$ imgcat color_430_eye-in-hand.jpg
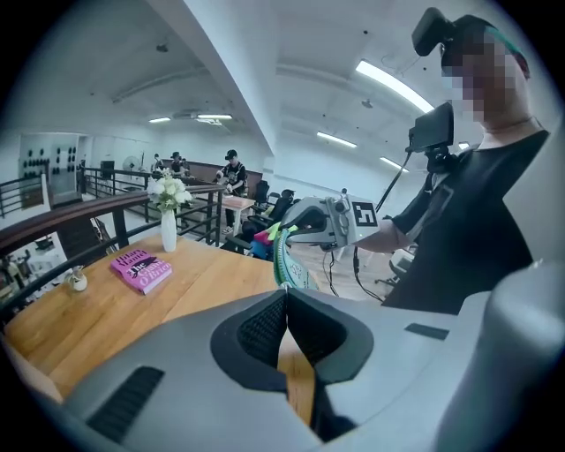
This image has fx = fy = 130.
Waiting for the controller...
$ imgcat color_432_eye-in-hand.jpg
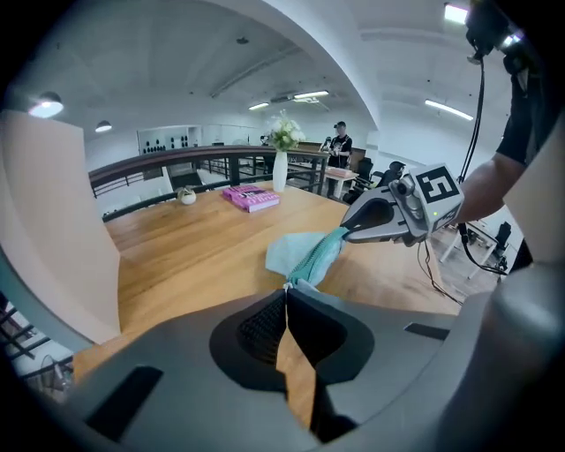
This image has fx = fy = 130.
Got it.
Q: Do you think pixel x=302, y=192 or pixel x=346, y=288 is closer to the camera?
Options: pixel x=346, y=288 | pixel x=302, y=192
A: pixel x=346, y=288
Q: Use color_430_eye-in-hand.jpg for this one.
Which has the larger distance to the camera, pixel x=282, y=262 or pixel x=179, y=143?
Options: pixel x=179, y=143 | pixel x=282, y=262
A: pixel x=179, y=143
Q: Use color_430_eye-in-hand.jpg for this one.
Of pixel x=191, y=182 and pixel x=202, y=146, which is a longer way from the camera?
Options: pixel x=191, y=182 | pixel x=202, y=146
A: pixel x=202, y=146
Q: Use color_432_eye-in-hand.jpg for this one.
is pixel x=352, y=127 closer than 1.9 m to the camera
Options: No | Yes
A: No
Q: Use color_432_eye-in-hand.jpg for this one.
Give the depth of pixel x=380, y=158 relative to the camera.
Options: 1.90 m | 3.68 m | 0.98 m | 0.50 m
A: 3.68 m
